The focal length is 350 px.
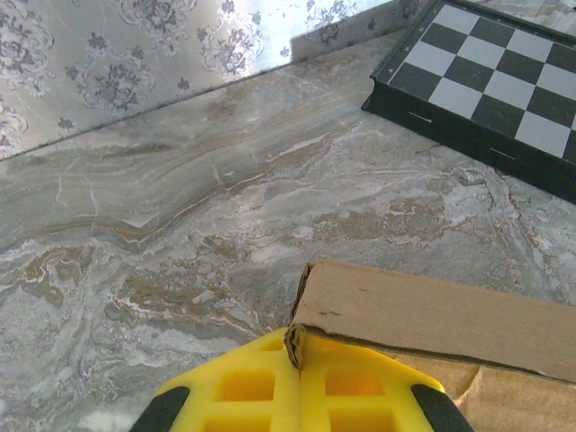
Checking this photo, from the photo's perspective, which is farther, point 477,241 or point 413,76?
point 413,76

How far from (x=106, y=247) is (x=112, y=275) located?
0.026 meters

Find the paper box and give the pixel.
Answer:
[432, 310]

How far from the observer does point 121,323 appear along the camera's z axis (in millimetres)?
253

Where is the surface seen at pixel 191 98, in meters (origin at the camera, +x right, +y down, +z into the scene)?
(-0.107, -0.125, 0.373)

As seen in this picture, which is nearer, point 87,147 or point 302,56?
point 87,147

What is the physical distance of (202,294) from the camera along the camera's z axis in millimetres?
265

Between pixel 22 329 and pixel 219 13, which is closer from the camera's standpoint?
pixel 22 329

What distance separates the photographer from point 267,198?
1.016 feet

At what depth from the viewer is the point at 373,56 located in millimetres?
409

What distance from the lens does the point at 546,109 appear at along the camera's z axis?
31.8cm

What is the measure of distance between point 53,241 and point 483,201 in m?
0.368

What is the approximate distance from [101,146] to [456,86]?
0.340 m

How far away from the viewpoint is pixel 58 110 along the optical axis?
0.313m

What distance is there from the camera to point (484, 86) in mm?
330

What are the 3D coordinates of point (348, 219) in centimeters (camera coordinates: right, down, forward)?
(4.8, 0.2, 30.2)

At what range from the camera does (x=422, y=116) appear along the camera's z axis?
1.090 ft

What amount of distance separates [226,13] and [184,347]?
0.940 ft
